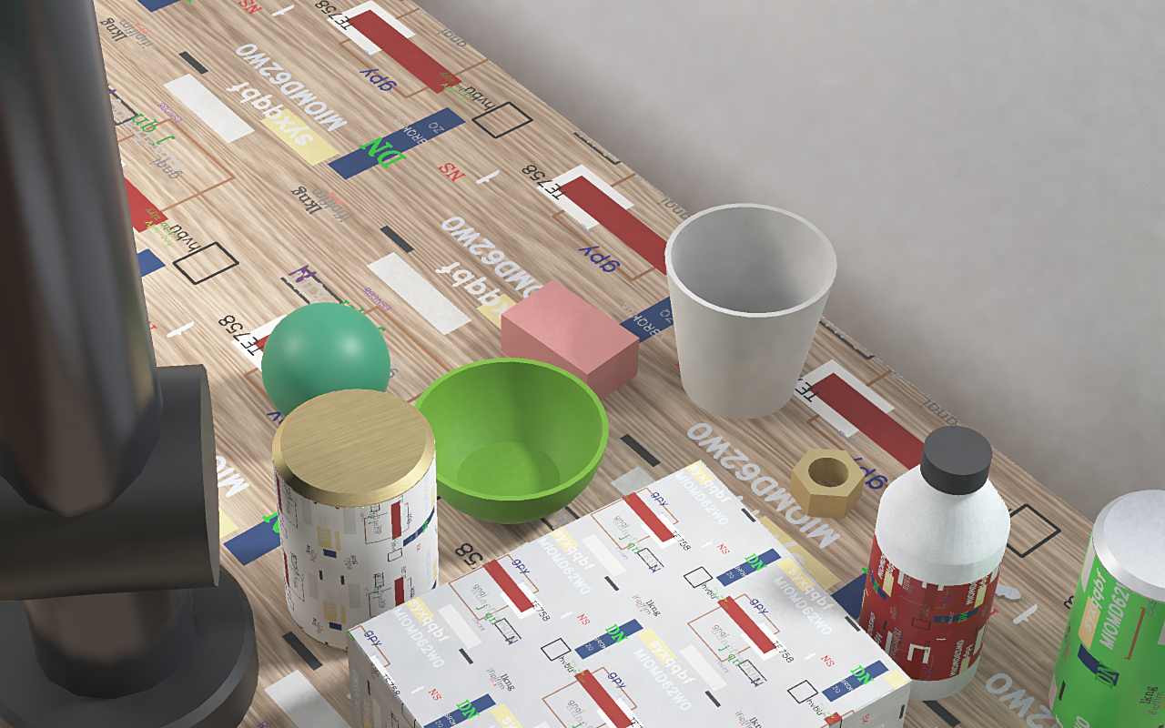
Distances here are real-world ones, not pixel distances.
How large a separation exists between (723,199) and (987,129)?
272mm

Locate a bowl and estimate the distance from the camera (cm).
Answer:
[513,438], 117.4 cm

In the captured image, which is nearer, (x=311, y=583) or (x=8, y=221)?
(x=8, y=221)

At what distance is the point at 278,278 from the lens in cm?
126.7

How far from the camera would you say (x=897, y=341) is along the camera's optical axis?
55.84 inches

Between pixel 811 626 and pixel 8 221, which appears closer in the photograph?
pixel 8 221

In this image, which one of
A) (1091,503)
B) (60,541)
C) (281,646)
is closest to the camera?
(60,541)

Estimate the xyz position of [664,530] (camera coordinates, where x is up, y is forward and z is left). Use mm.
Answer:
(-78, 1056, -38)

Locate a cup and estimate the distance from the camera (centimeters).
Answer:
[746, 279], 121.5 centimeters

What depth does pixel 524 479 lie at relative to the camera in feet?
3.794

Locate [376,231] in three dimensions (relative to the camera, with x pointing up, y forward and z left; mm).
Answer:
(76, 1298, 118)

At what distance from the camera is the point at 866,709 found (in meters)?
0.988

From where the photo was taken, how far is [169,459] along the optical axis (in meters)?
0.924

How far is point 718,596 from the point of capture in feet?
3.373

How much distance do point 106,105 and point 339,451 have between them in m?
0.273

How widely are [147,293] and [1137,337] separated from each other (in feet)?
1.796

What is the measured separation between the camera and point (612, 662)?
999mm

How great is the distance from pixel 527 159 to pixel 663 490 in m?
0.338

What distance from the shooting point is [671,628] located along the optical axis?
101.4 centimetres
